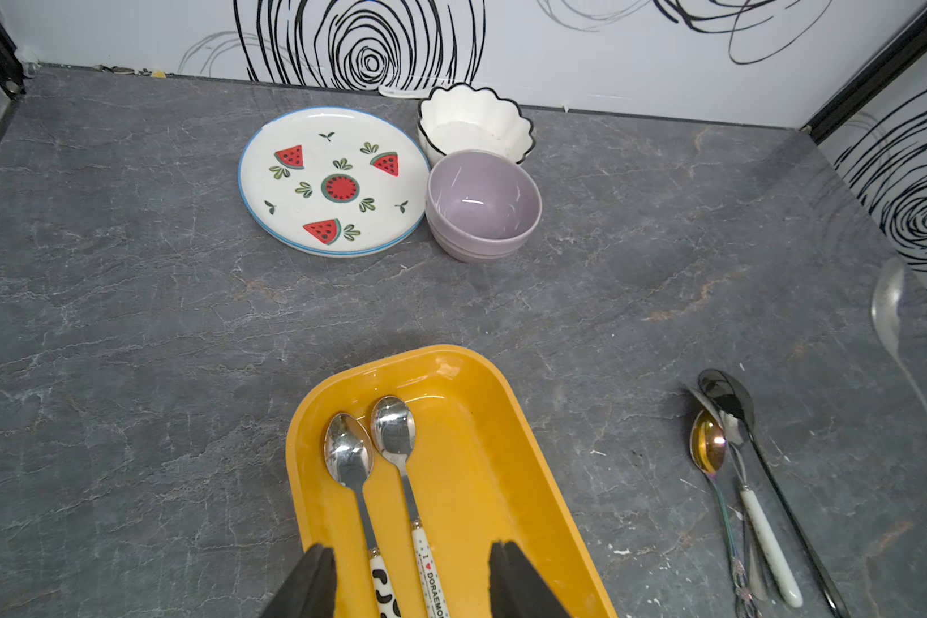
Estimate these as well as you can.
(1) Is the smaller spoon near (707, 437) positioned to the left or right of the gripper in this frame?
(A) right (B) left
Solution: (A) right
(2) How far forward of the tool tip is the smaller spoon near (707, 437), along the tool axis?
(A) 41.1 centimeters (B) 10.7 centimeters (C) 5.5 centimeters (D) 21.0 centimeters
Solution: (D) 21.0 centimeters
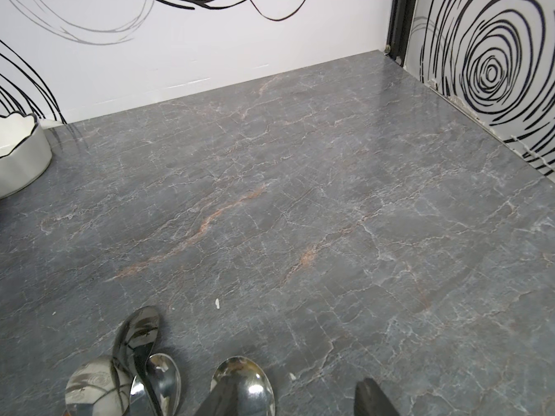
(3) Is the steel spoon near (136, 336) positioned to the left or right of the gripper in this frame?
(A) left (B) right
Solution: (A) left
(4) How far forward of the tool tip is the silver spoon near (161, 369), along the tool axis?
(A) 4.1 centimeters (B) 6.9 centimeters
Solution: (B) 6.9 centimeters
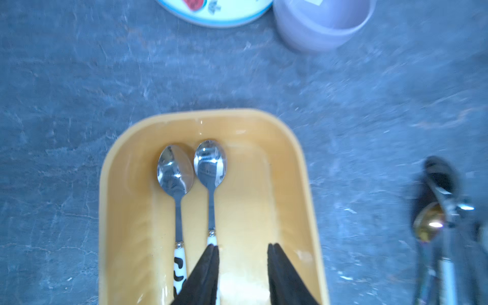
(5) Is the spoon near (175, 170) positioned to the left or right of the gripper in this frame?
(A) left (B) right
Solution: (A) left
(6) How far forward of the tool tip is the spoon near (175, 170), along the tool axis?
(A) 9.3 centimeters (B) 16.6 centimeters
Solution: (A) 9.3 centimeters
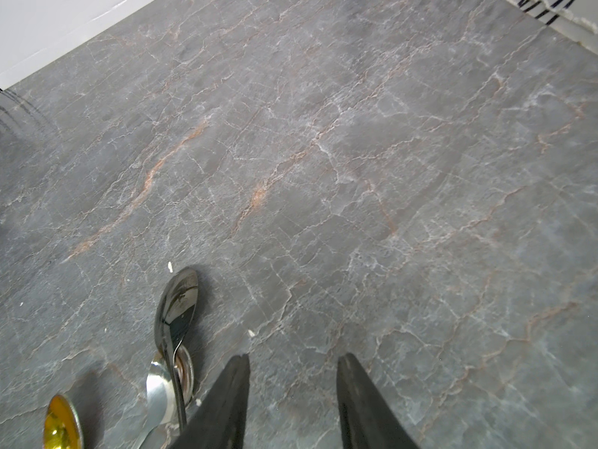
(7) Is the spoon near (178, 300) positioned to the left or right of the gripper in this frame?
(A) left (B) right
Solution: (A) left
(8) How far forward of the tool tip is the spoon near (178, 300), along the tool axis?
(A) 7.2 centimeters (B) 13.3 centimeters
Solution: (A) 7.2 centimeters
